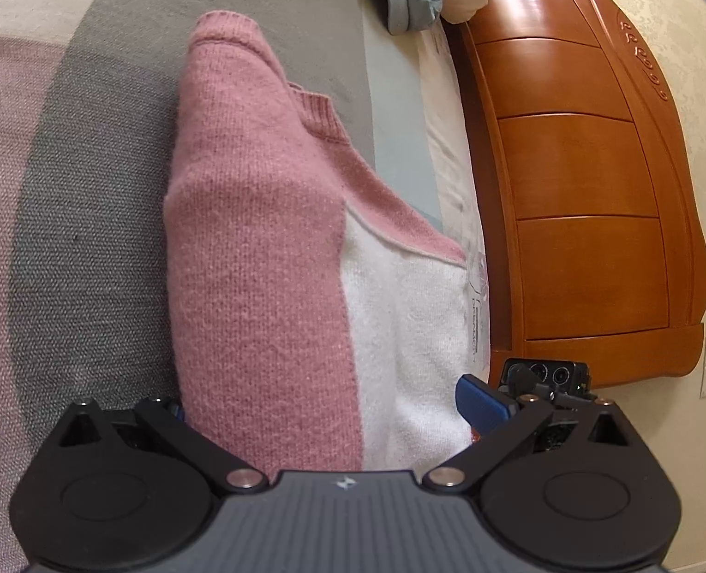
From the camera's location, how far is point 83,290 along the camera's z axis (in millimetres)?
83

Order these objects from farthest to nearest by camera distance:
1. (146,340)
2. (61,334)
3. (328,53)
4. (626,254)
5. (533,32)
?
(533,32)
(626,254)
(328,53)
(146,340)
(61,334)

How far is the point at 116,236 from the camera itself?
9.4 centimetres

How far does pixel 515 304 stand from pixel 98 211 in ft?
2.244

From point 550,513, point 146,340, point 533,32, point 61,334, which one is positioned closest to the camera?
point 550,513

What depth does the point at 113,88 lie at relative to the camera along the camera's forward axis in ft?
0.289

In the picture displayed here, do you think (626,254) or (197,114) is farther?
(626,254)

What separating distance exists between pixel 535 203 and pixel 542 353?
0.312 m

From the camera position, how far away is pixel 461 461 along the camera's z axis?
0.064 metres

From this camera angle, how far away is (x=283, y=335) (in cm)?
9.4

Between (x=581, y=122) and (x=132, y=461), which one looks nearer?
(x=132, y=461)

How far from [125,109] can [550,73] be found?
3.006ft

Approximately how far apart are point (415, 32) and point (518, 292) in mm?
519

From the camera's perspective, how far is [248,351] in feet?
0.291

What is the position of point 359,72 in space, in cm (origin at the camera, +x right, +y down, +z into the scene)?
(0.7, -18.8, 26.1)

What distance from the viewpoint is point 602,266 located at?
58.3 centimetres

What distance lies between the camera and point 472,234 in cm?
57.7

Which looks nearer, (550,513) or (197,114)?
(550,513)

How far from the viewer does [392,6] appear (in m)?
0.332

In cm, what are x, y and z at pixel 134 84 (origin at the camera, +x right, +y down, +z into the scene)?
(-8.3, -7.9, 9.6)

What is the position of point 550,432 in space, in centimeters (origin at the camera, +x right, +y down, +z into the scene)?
(5.9, 4.3, 8.3)

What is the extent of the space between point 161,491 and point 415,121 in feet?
1.376

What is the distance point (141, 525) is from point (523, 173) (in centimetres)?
79.5
